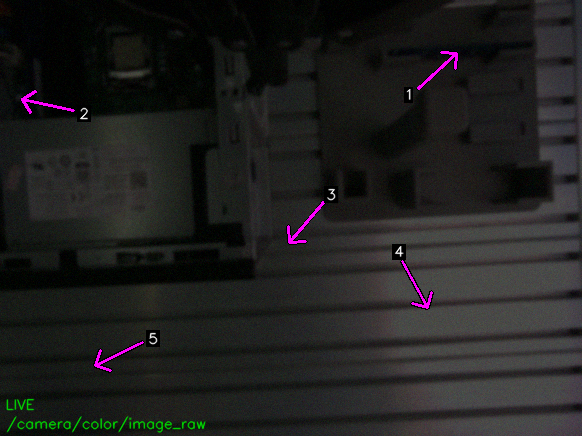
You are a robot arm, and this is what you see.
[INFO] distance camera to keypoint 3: 38.0 cm
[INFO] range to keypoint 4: 38.1 cm
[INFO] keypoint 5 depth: 39.0 cm
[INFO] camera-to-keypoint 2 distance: 35.5 cm
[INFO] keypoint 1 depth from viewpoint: 34.9 cm
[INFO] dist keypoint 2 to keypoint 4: 45.4 cm
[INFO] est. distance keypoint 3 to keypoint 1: 24.6 cm
